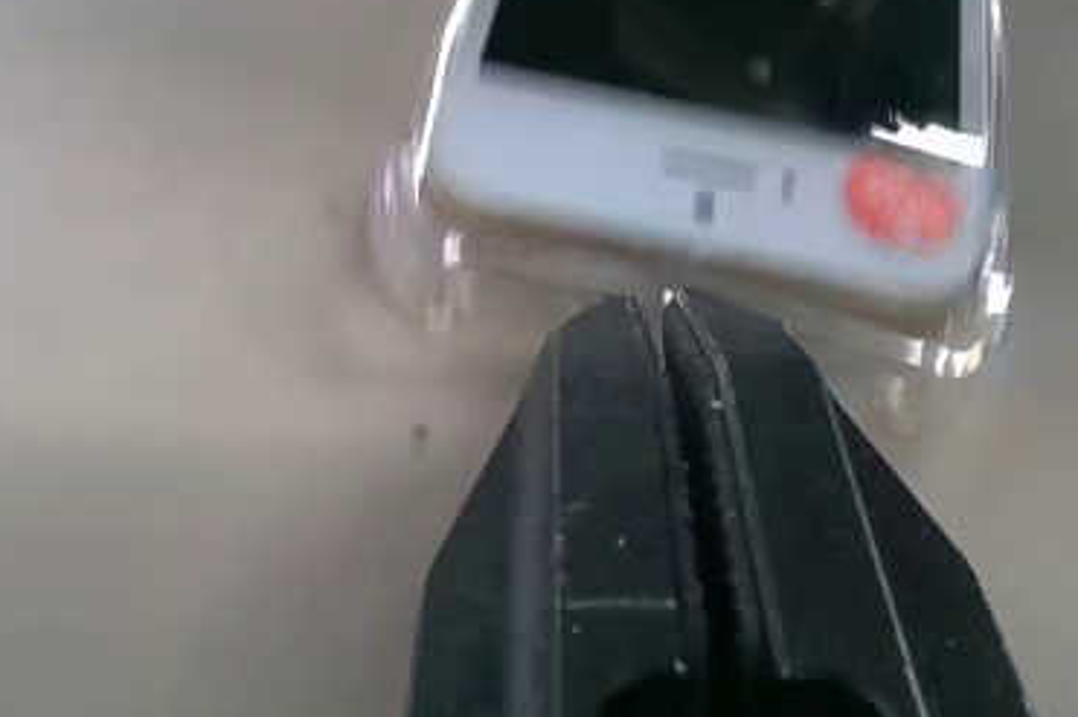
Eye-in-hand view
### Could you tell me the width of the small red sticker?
11 mm.

